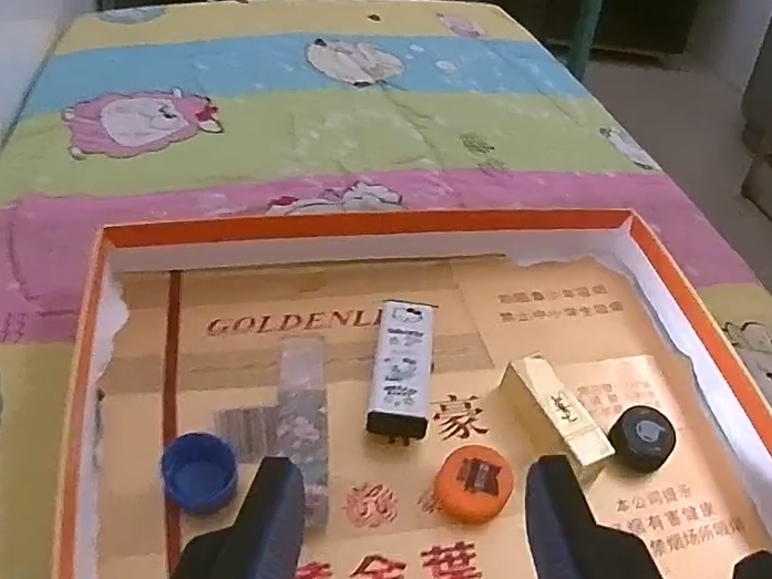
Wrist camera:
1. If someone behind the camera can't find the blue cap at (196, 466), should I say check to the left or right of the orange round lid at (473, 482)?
left
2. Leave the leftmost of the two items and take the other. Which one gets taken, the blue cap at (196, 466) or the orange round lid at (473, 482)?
the orange round lid
